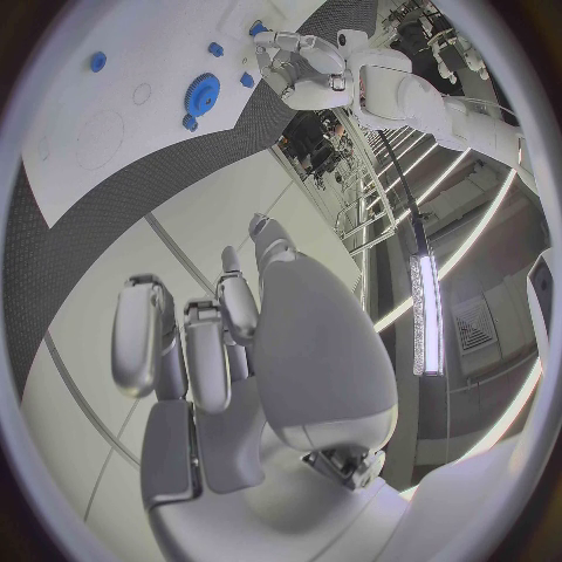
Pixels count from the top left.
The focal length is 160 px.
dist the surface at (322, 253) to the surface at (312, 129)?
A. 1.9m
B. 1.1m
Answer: B
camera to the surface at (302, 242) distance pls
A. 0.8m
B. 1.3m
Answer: B
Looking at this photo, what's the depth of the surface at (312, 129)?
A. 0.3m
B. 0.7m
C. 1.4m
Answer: C
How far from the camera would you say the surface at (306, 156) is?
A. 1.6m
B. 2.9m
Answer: A
